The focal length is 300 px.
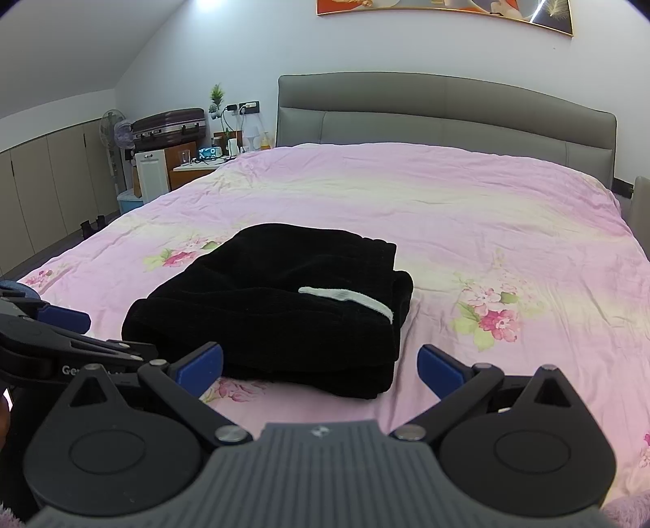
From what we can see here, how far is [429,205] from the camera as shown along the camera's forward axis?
0.78 meters

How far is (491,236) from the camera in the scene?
613 mm

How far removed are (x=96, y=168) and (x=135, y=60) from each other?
128.1cm

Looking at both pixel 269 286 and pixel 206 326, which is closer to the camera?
pixel 206 326

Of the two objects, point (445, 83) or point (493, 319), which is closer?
point (493, 319)

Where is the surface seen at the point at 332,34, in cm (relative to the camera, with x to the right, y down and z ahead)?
(6.8, -147.7, 145.2)

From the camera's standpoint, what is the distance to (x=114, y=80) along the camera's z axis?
7.379 feet

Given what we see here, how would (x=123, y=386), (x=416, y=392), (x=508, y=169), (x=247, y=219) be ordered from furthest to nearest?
(x=508, y=169) > (x=247, y=219) > (x=416, y=392) > (x=123, y=386)

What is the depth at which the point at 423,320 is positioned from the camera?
39.2cm

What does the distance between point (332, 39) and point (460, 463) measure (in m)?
2.05

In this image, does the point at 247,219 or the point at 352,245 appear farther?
the point at 247,219

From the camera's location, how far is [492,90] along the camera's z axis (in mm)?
1145

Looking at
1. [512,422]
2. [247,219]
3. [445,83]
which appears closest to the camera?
[512,422]

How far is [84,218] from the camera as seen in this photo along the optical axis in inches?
98.78

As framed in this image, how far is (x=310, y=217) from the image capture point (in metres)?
0.73

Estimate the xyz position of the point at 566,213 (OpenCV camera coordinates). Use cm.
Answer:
(78.6, -18.4, 71.3)

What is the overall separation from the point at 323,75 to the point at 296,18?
552 mm

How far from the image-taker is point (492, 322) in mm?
377

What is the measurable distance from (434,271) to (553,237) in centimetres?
42.8

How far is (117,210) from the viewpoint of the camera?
2.80 meters

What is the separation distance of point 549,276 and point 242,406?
1.882 feet

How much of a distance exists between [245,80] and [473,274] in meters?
2.09

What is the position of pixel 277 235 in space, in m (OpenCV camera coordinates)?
(-0.066, -0.054, 0.447)
